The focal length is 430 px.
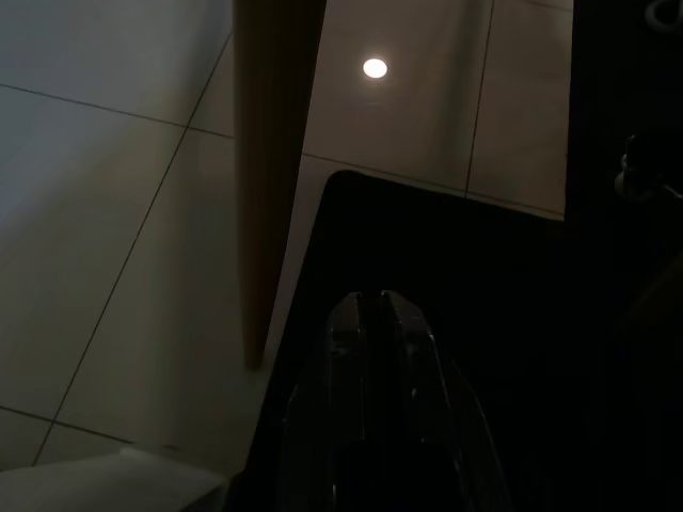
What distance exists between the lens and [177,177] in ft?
2.742

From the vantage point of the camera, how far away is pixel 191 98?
891 millimetres

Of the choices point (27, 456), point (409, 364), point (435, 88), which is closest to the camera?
point (409, 364)

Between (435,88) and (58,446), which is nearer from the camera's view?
(58,446)

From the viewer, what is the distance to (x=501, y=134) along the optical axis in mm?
908

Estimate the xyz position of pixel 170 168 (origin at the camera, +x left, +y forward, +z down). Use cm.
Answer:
(34.3, 84.2, -17.7)

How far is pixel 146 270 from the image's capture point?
76.8 cm

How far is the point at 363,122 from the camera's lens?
891 millimetres

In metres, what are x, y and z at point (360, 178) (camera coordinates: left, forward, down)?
(-0.033, 0.856, -0.157)

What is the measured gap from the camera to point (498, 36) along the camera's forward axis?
100.1 cm

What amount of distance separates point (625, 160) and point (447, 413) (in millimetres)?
1001

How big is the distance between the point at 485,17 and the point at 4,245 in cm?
113.1

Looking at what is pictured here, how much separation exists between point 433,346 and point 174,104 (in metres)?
0.939

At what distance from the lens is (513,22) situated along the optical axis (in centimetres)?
102.0

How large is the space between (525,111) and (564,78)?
5.65 inches

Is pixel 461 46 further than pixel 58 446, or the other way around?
pixel 461 46

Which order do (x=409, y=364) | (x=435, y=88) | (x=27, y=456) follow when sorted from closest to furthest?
1. (x=409, y=364)
2. (x=27, y=456)
3. (x=435, y=88)

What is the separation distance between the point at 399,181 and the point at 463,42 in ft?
1.338

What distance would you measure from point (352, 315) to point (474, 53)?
105.3 centimetres

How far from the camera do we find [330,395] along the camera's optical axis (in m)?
0.071

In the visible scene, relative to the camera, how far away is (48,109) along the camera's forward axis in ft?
2.813

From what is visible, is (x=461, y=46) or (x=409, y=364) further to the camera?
(x=461, y=46)

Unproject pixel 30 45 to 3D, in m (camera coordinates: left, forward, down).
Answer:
(0.661, 0.894, -0.448)
